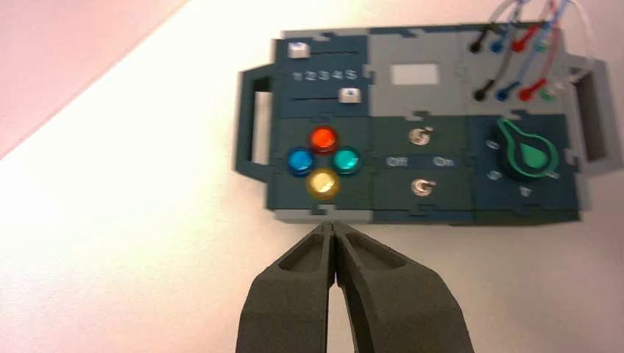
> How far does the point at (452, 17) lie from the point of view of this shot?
443 mm
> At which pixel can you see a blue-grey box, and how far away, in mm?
(324, 212), 327 mm
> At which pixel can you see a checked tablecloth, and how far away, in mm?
not in this picture
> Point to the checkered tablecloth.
not visible
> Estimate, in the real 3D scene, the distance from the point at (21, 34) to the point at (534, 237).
709 mm
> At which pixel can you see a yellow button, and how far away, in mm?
(323, 184), 324 mm
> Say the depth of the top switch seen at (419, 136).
334 mm
